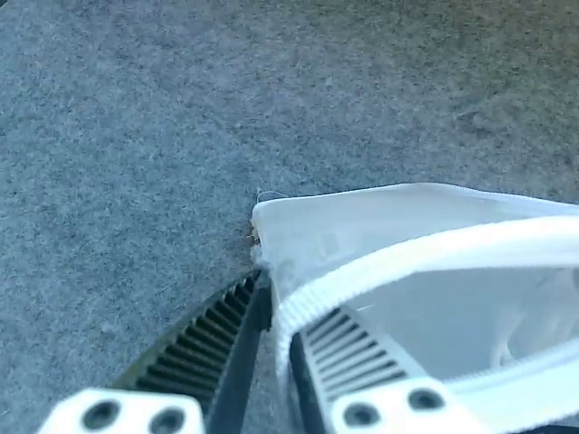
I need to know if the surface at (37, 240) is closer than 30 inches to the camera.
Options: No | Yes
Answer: Yes
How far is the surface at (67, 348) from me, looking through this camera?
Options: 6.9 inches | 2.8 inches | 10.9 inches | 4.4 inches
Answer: 10.9 inches
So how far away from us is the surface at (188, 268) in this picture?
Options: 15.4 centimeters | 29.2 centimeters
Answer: 29.2 centimeters
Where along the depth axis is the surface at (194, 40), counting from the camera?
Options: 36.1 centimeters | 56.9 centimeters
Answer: 36.1 centimeters
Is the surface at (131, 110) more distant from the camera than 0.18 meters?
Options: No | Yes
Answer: Yes
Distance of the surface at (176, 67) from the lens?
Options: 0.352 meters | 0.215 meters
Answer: 0.352 meters
